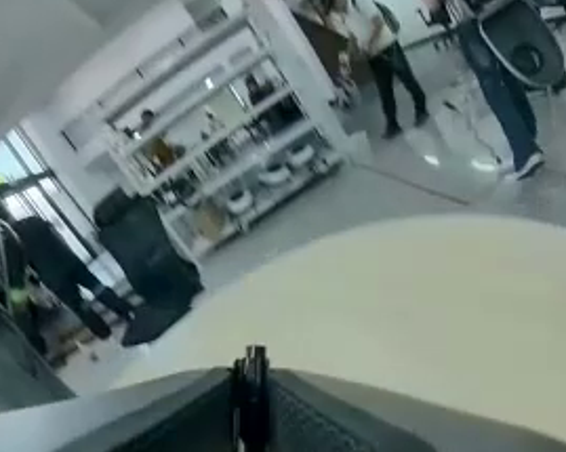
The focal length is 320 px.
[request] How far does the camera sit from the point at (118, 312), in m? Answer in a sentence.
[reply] The z-distance from the camera to the point at (118, 312) is 1.811 m.
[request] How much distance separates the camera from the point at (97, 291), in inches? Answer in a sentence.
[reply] The distance from the camera to the point at (97, 291) is 69.9 in.
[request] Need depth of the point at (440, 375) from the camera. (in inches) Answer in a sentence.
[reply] The distance between the lens and the point at (440, 375) is 11.9 in.
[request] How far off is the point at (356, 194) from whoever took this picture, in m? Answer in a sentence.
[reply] From where the picture was taken, the point at (356, 194) is about 2.716 m away.
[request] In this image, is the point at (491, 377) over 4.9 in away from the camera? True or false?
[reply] True.
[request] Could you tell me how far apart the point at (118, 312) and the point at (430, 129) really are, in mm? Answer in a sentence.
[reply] The vector from the point at (118, 312) to the point at (430, 129) has a length of 3081 mm.
